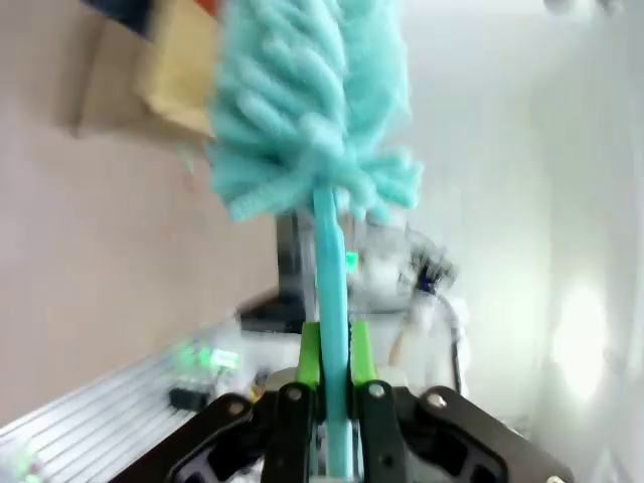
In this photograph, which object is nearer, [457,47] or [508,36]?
[508,36]

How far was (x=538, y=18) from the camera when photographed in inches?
73.18

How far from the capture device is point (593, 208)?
2214mm

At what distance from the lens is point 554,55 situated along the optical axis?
2309 millimetres

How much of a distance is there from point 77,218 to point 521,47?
10.458ft

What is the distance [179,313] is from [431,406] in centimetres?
67.1

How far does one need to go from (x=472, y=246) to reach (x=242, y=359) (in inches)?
125.82

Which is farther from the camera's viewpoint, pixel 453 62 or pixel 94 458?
pixel 453 62

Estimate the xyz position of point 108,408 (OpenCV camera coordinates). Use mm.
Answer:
(-459, 312, 616)

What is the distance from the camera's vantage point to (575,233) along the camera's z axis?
2587 mm

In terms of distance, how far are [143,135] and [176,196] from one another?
0.147 m

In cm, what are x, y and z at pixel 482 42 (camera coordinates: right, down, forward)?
(124.5, -174.8, 241.9)

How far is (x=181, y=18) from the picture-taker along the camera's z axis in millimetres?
411

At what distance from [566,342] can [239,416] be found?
3538mm

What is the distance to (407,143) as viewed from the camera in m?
3.701

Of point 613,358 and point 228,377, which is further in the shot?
point 613,358

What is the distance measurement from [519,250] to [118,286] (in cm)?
377.4

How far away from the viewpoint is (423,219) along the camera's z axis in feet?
12.362

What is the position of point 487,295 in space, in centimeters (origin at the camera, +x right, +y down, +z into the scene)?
(170.3, 40.2, 365.1)

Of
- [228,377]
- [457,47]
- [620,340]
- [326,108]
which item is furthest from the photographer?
[457,47]

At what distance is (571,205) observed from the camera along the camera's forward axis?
263.5cm

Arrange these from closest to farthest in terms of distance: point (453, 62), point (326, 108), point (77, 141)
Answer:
point (326, 108), point (77, 141), point (453, 62)

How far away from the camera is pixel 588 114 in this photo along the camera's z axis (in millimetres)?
2075
